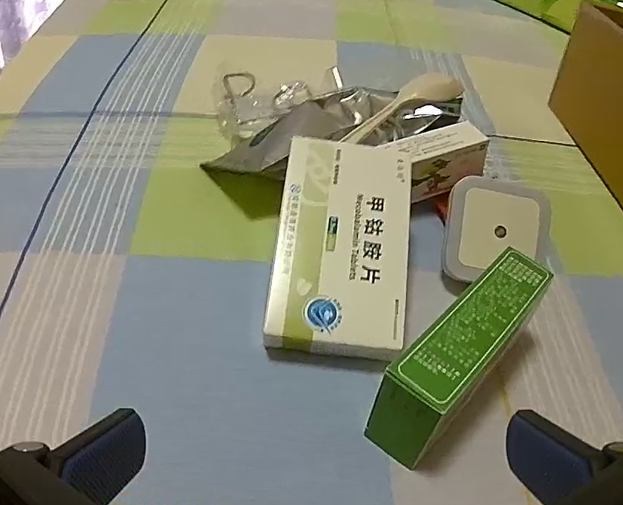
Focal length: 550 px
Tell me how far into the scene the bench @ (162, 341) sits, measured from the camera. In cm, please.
28.8 centimetres
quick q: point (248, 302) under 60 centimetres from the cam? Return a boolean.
true
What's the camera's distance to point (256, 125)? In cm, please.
42.7 centimetres
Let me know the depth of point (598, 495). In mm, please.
72 millimetres
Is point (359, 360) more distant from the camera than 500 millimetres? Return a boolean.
false
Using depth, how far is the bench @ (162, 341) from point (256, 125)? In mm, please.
206 millimetres
